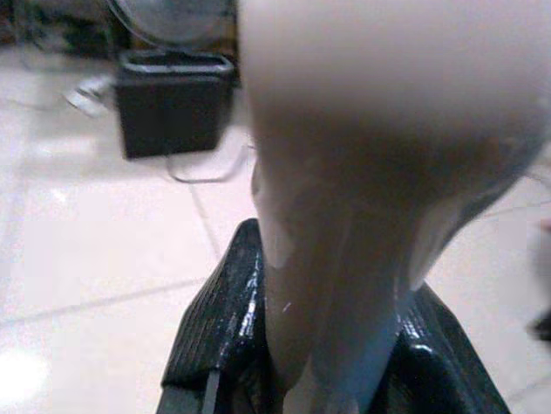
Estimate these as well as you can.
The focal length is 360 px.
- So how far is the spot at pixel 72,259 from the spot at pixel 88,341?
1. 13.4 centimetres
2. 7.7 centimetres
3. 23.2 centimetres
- 3
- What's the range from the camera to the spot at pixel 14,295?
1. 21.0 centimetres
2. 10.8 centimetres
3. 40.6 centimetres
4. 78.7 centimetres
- 4
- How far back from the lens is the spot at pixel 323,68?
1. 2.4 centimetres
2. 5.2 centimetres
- 2
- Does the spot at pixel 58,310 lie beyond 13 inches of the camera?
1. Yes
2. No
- 1
